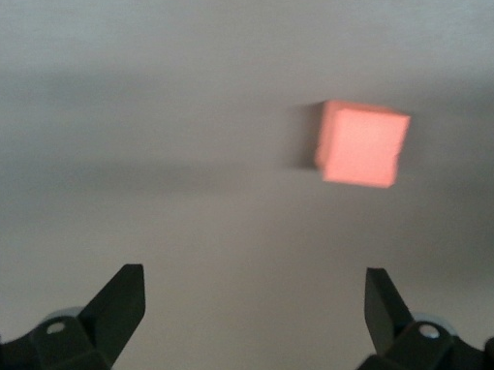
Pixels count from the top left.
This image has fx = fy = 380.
**Question:** How much further along its pointing direction must the tool tip go to reach the level of the orange block at (363, 137) (centimetres)?
**Answer:** About 14.8 centimeters

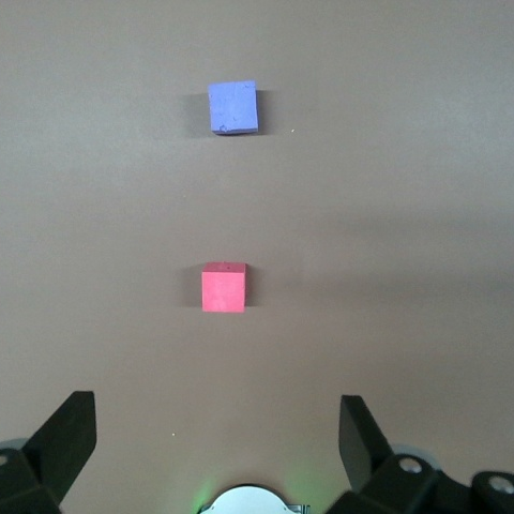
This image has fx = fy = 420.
**Question:** How much further along its pointing direction must the tool tip go to reach the level of the red-pink cube at (223, 277) (centimetres)?
**Answer:** About 42.1 centimeters

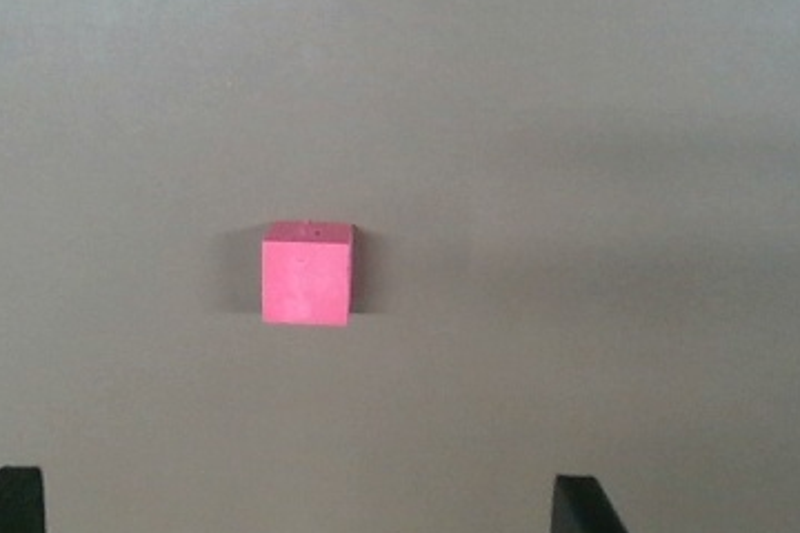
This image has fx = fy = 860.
**Question:** How much further along its pointing direction must the tool tip go to reach the level of the red-pink cube at (305, 254) (centimetres)?
**Answer:** About 42.4 centimeters

